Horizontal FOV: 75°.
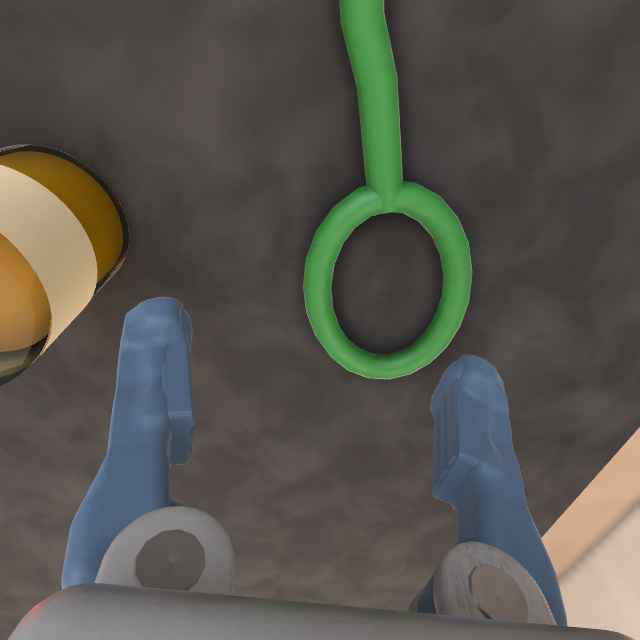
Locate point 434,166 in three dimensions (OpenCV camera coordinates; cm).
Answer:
(5.8, -7.8, 21.0)

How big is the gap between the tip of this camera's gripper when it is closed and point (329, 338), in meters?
0.121

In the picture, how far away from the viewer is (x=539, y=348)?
0.271 m

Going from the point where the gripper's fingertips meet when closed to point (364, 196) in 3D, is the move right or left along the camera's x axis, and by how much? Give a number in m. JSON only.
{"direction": "right", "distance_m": 0.022}

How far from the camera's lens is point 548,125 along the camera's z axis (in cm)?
20.1

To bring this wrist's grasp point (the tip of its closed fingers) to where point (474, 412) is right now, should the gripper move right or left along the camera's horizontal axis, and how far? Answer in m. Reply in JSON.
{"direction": "right", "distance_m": 0.039}

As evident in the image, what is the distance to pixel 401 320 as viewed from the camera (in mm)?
257

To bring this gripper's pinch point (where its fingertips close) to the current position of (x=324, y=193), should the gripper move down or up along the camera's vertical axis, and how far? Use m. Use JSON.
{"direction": "up", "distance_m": 0.077}

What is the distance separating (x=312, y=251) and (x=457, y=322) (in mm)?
95

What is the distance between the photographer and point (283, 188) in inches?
8.40

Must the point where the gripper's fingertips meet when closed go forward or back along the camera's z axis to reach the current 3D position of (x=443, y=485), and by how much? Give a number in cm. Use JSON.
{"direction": "back", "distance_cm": 2.7}

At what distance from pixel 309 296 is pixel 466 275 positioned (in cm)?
8.6

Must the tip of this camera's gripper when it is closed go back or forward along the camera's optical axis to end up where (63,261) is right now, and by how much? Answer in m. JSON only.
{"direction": "forward", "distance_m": 0.036}

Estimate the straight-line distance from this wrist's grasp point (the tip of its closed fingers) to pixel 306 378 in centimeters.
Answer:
16.0

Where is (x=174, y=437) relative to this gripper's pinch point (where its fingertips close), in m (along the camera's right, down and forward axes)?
(-0.030, 0.013, -0.038)

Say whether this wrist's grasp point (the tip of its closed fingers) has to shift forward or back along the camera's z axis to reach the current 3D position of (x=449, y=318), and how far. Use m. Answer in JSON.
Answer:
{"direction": "forward", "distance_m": 0.116}

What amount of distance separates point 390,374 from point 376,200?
0.363 ft

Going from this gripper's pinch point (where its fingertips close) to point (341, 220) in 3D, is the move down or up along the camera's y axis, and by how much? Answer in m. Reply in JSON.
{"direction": "up", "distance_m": 0.060}

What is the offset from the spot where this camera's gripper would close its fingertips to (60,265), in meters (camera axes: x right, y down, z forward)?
(-0.098, -0.031, 0.034)

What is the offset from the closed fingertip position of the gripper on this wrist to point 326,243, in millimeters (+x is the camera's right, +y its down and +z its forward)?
(4, -50, 89)
